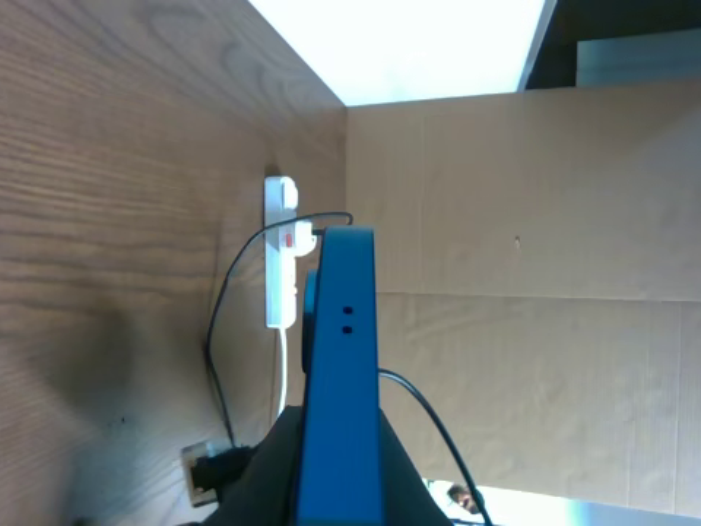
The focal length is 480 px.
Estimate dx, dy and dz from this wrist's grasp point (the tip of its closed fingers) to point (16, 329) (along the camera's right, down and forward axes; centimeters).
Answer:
(-19.9, 0.7, 18.5)

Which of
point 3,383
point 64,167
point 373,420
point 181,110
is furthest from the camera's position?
point 181,110

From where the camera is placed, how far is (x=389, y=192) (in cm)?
102.1

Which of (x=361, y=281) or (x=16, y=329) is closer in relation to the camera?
(x=361, y=281)

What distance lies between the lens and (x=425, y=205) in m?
1.001

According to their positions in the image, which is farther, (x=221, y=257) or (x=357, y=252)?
(x=221, y=257)

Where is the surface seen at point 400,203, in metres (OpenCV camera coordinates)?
(0.106, -0.126, 1.015)

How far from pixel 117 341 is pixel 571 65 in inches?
102.86

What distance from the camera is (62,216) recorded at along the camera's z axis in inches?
12.26

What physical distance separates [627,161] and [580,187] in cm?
9.1

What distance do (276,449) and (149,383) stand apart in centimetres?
37.9

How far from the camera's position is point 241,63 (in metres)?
0.564

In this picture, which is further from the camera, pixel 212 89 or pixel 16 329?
pixel 212 89

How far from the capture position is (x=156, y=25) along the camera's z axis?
40.8 centimetres

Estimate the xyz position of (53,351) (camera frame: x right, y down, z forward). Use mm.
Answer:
(-197, 59, 306)

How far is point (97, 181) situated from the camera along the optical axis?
0.342 m

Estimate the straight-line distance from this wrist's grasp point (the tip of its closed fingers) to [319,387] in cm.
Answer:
2.1

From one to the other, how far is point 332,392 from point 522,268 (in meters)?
0.944

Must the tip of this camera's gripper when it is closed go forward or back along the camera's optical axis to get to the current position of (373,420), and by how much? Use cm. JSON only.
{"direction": "back", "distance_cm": 2.0}

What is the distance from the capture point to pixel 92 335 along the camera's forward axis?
0.341 meters

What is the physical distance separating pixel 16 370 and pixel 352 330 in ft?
0.936

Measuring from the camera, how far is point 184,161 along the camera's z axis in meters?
0.454

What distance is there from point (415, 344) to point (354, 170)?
39.9 centimetres

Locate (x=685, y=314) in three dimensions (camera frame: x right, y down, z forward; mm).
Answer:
(618, 96, 884)

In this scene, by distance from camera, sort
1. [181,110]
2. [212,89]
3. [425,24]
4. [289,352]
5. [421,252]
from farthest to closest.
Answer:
[421,252], [289,352], [425,24], [212,89], [181,110]

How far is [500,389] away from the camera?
3.225 feet

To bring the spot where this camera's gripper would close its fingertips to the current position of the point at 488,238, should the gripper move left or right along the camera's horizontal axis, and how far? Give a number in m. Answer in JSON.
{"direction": "right", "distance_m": 0.282}
